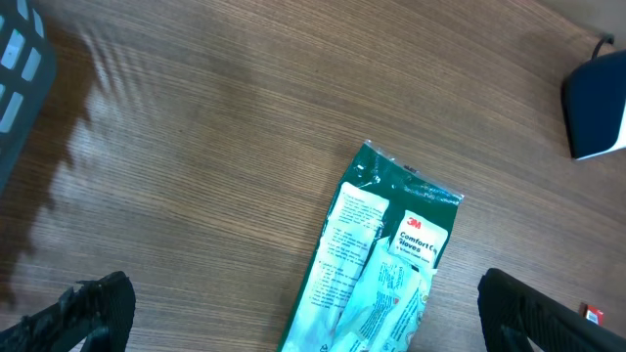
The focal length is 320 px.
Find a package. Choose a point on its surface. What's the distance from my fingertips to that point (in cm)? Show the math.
Where the fingertips would meet: at (311, 289), depth ~ 9.5 cm
Package: at (392, 210), depth ~ 31.5 cm
Ahead = object depth - fingertip depth = 31.5 - 9.5 = 22.0 cm
Right of the fingertips ~ 7.8 cm
Down from the fingertips ~ 0.0 cm
Total distance = sqrt(ahead**2 + right**2 + down**2) = sqrt(22.0**2 + 7.8**2 + 0.0**2) = 23.3 cm
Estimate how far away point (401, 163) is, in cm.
33.5
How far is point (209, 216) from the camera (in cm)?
27.9
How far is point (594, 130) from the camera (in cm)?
37.1
